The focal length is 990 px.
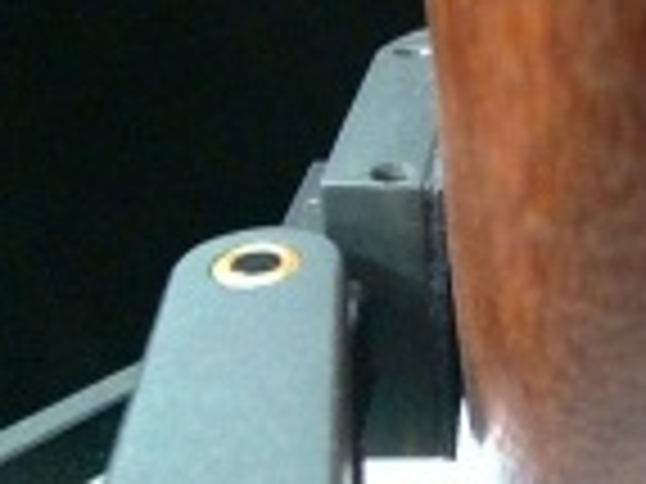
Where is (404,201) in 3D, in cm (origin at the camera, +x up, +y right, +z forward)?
(0.3, 0.7, 8.2)

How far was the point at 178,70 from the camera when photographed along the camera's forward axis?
126.8cm

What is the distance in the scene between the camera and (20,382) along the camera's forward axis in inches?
52.80

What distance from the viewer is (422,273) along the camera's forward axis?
83 mm

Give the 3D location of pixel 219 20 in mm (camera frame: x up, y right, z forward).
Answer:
(276, -124, 1263)

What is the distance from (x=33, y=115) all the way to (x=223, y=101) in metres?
0.216

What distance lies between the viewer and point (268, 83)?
1315mm

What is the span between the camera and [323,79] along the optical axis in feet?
4.400

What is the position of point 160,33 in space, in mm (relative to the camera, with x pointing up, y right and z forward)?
(253, -189, 1244)

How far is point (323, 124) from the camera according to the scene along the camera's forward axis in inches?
53.69

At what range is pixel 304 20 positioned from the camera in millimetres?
1303

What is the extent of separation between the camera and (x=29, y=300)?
1310mm

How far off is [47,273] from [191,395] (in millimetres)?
1275

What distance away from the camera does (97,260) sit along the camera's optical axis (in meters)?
1.321

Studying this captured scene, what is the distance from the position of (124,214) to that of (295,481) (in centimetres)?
127.4
